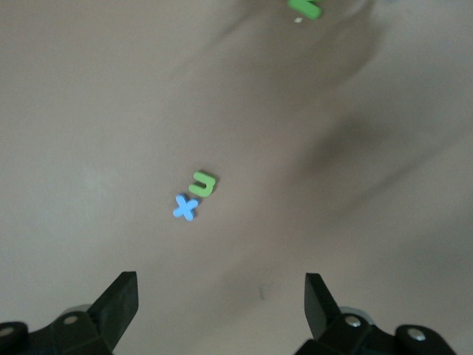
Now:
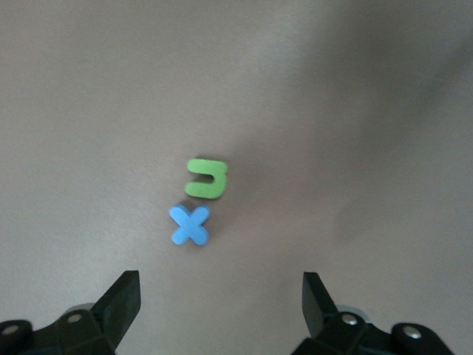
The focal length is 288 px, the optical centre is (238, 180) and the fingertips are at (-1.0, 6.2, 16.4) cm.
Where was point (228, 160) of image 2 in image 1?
[217, 178]
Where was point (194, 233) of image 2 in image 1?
[186, 213]
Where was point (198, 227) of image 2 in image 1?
[189, 211]
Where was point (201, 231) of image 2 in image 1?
[191, 213]
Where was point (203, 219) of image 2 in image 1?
[194, 207]
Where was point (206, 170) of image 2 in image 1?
[202, 180]
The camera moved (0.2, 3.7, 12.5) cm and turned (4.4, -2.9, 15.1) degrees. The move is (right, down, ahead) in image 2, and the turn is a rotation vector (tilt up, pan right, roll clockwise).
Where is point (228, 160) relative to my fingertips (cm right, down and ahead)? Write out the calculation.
Same point in image 1: (217, 178)
Lens distortion: small
Corrected for the turn = (217, 178) rotated by (-4.4, 2.9, -15.1) degrees = (235, 204)
Disparity in y = 204 - 160 = 44 px
Pixels from centre = 204 - 180 = 24 px
Depth = (focal length × move down - pixels from centre × move ahead) / disparity = (288 × 3.7 - 24 × 12.5) / 44 = (1065.6 - 300) / 44 = 765.6 / 44 = 17.4 cm
Right of the camera = (x - centre x) × depth / focal length = (228 - 238) × 17.4 / 288 = -0.6 cm
Down from the camera = (y - centre y) × depth / focal length = (160 - 180) × 17.4 / 288 = -1.2 cm
Offset = (right, down, depth) - fingertips = (-0.6, -1.2, 17.4) - (-1.0, 6.2, 16.4) = (0.4, -7.4, 1.0) cm
If I closed now, would that point be between the fingertips? no
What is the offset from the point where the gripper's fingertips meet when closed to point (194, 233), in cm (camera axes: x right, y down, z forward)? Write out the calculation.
Same point in image 1: (186, 213)
Lens distortion: small
Corrected for the turn = (186, 213) rotated by (-4.4, 2.9, -15.1) degrees = (214, 246)
Disparity in x = 214 - 194 = 20 px
Pixels from centre = 214 - 238 = -24 px
Depth = (focal length × move right - pixels from centre × move ahead) / disparity = (288 × 0.2 - (-24) × 12.5) / 20 = (57.6 - (-300)) / 20 = 357.6 / 20 = 17.9 cm
Right of the camera = (x - centre x) × depth / focal length = (194 - 238) × 17.9 / 288 = -2.7 cm
Down from the camera = (y - centre y) × depth / focal length = (233 - 180) × 17.9 / 288 = 3.3 cm
Offset = (right, down, depth) - fingertips = (-2.7, 3.3, 17.9) - (-1.0, 6.2, 16.4) = (-1.7, -2.9, 1.5) cm
If I closed now, would that point be between the fingertips? no
